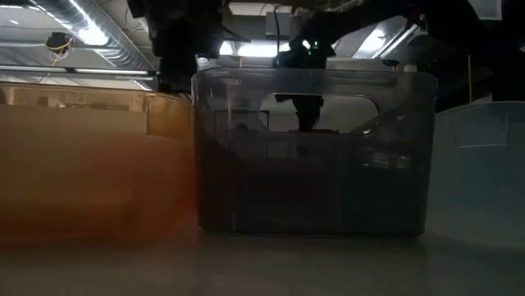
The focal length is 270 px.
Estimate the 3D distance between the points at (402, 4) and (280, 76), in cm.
27.0
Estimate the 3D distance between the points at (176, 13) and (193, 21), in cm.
2.8
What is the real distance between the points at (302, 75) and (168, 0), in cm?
33.2
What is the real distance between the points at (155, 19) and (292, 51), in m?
0.35
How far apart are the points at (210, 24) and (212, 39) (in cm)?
2.4
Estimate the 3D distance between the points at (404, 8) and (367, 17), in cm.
7.0
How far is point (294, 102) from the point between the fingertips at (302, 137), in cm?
8.6
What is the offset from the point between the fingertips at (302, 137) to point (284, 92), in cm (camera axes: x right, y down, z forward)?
-4.1, -10.3, 0.1
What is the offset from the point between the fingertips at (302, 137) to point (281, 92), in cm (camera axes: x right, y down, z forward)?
-4.6, -10.3, 0.2
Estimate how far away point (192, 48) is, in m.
0.39
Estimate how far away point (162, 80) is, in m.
0.47
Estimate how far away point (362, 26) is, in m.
0.59
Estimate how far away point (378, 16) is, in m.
0.55
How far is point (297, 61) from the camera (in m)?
0.64
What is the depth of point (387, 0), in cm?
53.3
